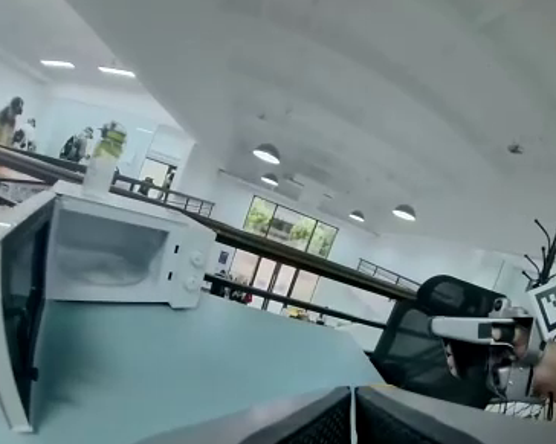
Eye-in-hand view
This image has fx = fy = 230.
Is distance camera to the spot at column 261, row 95 smaller than 760 centimetres? True or false?
Answer:
True
How far off is the spot at column 284, row 118 from whoever took this picture?
Answer:
505 centimetres
Which is nearer to the camera, would you say: the spot at column 536, row 296 or the spot at column 336, row 273?
Answer:
The spot at column 536, row 296
Distance from the spot at column 454, row 72 to the spot at column 284, row 118?
Answer:
345 centimetres
How far off is the spot at column 419, row 170 from whoever took this picture?
Answer:
444 centimetres
